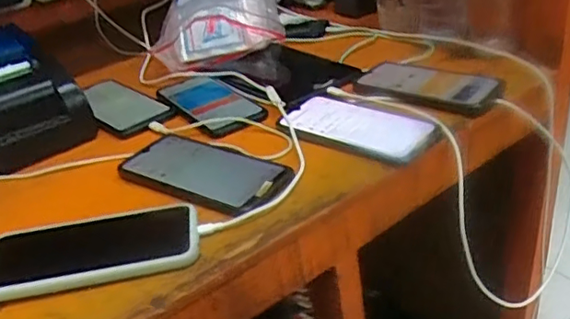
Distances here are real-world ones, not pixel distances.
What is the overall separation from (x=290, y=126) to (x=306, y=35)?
0.315 meters

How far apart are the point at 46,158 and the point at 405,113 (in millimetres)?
402

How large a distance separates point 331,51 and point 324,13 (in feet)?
0.462

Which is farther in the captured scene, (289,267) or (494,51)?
(494,51)

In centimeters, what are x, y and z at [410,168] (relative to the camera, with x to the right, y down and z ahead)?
(12.8, 0.9, 56.5)

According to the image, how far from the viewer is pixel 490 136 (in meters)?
0.616

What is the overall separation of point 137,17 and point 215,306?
0.597 meters

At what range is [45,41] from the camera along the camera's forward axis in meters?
1.197

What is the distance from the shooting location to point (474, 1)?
2.484 ft

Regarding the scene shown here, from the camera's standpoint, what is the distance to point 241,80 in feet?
2.455

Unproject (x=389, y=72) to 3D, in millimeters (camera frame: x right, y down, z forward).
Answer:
(133, -110, 718)

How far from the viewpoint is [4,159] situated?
0.641 m

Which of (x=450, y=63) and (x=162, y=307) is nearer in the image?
(x=162, y=307)

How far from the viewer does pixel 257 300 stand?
0.487m

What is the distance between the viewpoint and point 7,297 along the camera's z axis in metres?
0.455

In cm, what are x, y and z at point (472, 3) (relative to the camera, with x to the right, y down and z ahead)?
(25.5, -21.1, 76.3)

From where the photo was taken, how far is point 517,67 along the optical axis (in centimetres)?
67.2

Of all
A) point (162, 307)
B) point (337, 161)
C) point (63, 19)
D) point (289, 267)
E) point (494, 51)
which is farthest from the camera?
point (63, 19)

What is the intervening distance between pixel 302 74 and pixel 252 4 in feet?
0.407

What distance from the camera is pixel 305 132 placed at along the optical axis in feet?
2.033

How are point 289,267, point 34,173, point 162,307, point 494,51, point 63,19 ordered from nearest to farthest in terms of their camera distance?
1. point 162,307
2. point 289,267
3. point 34,173
4. point 494,51
5. point 63,19

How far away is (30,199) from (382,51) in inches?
19.95
